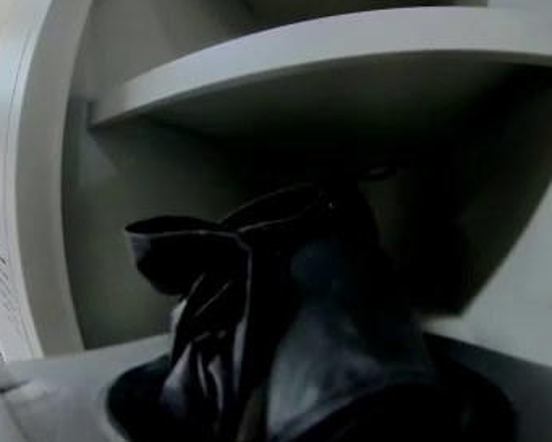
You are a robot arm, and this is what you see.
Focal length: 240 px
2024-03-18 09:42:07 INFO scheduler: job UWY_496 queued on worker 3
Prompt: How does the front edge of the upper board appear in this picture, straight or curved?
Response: Curved, like a gentle arc

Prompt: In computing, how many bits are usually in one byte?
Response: Eight bits

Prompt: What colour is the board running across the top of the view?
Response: White or light grey

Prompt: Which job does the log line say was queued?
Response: The log line says job UWY_496 was queued.

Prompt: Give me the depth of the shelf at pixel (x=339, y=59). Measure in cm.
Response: 8.3 cm, roughly.

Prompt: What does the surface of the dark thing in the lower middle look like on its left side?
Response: It looks creased and folded, like crumpled material.

